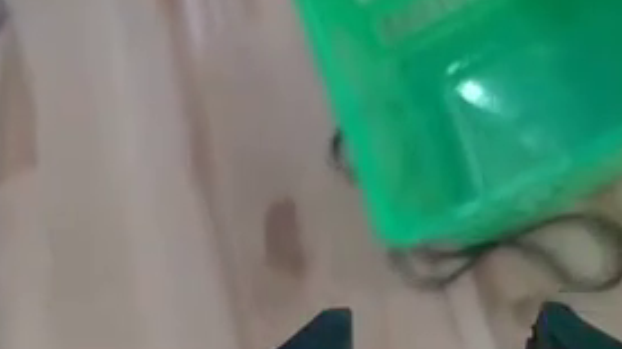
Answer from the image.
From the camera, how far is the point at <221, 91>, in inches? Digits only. 13
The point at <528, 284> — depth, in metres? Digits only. 0.24
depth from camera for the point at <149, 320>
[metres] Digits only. 0.31
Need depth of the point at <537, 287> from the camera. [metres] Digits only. 0.24
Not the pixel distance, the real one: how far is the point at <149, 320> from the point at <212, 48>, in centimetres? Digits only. 13
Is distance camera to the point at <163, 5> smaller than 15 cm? No
